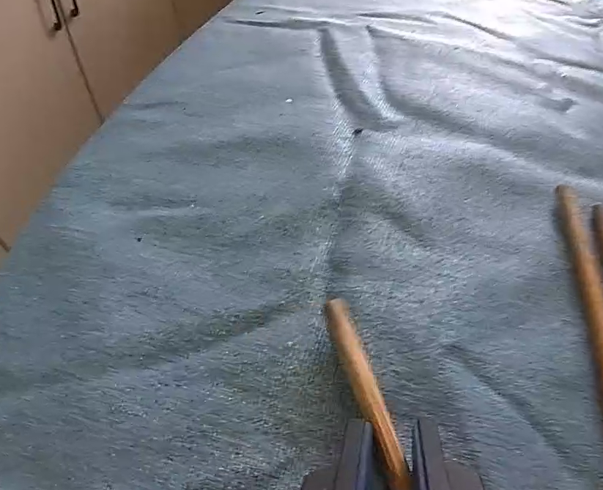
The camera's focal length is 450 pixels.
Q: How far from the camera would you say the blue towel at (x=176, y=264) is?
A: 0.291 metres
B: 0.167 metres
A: B: 0.167 metres
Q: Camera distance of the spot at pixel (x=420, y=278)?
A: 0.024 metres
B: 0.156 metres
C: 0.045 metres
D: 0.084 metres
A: B: 0.156 metres
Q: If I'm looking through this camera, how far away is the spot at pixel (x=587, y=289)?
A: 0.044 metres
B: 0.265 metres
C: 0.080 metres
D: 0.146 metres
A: D: 0.146 metres
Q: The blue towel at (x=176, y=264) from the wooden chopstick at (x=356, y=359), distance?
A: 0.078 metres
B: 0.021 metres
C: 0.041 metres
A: A: 0.078 metres
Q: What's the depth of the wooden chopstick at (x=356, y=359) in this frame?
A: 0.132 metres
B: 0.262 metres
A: A: 0.132 metres
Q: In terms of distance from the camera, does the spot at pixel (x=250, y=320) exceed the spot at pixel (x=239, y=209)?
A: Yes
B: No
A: B: No
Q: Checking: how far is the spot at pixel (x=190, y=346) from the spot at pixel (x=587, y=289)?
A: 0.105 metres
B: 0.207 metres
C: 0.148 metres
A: C: 0.148 metres
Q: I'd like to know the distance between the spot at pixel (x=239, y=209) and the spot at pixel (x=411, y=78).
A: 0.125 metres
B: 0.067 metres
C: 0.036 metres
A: A: 0.125 metres
